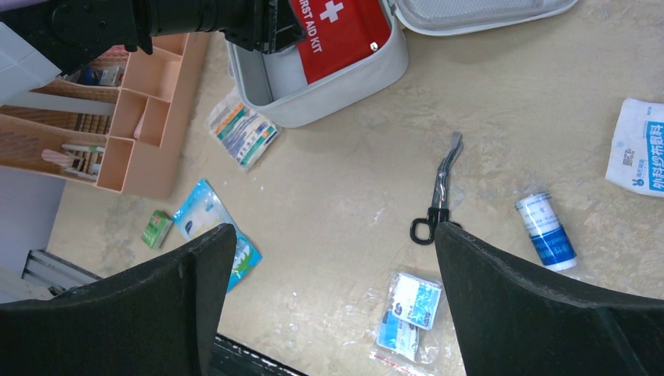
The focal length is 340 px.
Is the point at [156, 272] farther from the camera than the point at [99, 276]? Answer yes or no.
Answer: no
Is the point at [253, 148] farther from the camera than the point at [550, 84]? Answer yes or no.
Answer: yes
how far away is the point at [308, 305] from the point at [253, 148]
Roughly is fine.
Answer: 0.25 m
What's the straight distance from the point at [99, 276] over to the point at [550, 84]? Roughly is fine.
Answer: 0.79 m
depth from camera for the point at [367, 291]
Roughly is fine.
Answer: 0.44 m
